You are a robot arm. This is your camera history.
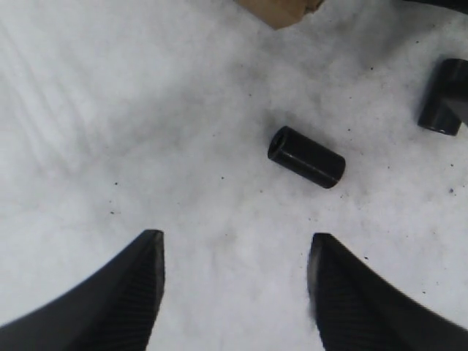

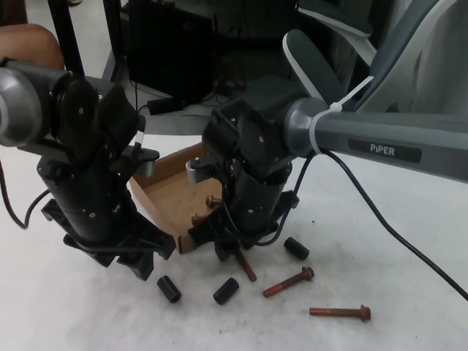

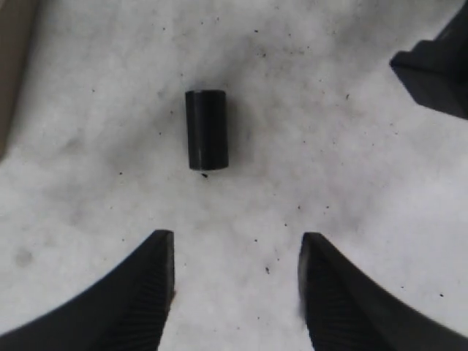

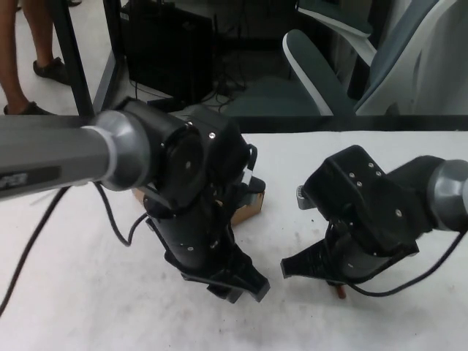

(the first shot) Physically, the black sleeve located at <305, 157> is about 4 centimeters in length.
